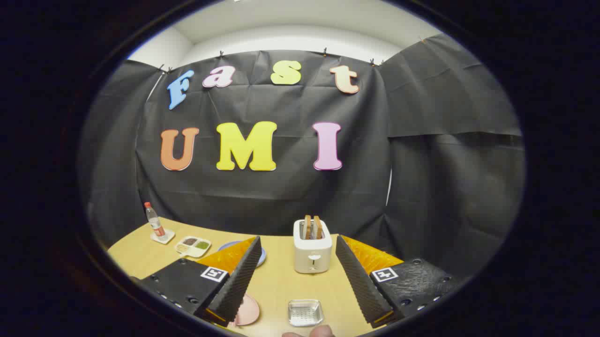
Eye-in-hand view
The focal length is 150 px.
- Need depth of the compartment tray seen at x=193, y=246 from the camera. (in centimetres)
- ~42.9 cm.
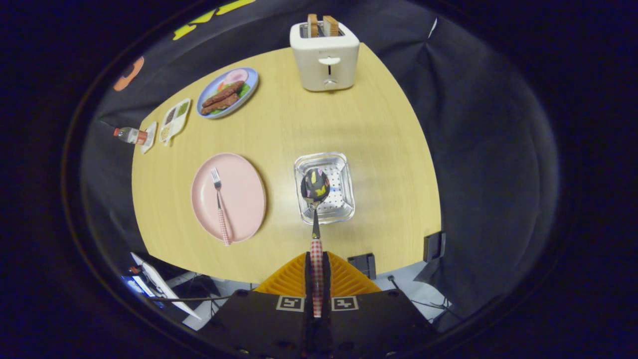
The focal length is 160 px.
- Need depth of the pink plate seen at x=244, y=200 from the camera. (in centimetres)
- ~30.2 cm.
